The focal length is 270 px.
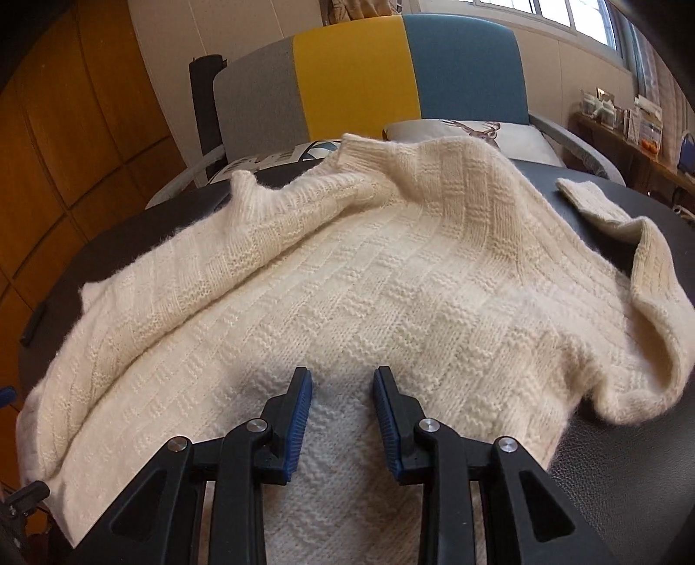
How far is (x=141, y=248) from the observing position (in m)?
0.34

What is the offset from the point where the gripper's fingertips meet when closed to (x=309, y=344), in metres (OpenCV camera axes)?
(-0.018, -0.015, 0.002)

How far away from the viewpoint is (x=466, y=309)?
124 mm

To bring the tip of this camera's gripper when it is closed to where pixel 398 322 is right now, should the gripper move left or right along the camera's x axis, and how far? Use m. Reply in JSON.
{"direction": "right", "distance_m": 0.026}

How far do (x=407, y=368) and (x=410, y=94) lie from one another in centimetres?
86.8

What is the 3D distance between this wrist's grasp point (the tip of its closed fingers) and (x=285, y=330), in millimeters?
40

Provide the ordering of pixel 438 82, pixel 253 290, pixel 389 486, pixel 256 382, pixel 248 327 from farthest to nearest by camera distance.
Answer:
1. pixel 438 82
2. pixel 253 290
3. pixel 248 327
4. pixel 256 382
5. pixel 389 486

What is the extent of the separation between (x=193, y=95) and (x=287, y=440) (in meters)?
1.37

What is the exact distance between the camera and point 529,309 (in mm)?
116

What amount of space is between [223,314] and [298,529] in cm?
12.9

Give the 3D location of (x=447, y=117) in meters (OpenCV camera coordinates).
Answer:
(0.326, -0.579, 0.645)

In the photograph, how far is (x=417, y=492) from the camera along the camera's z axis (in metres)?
0.08

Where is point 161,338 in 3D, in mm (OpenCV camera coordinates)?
(-124, 25, 150)

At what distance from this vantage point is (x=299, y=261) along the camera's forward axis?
0.18 metres

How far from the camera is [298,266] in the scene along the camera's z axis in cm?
17.5

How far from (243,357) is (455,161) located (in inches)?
7.89

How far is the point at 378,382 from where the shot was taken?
0.339ft

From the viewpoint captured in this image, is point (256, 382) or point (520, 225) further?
point (520, 225)

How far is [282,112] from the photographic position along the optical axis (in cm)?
75.2

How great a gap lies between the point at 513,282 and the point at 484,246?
3.4 cm

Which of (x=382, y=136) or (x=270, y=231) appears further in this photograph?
(x=382, y=136)

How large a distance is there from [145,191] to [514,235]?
4.998 feet

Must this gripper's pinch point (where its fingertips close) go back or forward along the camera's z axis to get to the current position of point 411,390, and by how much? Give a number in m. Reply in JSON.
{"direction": "back", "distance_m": 0.022}

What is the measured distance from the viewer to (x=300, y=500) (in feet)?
0.27

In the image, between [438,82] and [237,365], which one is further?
[438,82]

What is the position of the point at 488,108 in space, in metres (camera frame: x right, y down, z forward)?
(0.457, -0.609, 0.580)

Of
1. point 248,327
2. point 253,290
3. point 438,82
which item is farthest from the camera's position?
point 438,82
